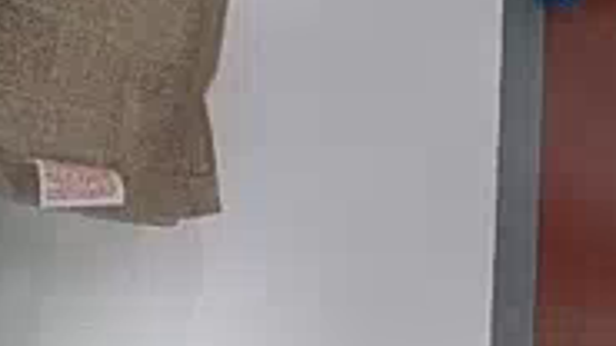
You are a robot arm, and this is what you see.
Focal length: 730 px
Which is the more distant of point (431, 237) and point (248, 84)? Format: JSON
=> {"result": "point (431, 237)"}
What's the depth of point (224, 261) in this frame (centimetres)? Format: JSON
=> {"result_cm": 31.1}
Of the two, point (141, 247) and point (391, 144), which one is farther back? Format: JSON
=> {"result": "point (391, 144)"}
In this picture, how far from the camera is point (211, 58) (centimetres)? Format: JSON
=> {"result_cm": 29.6}
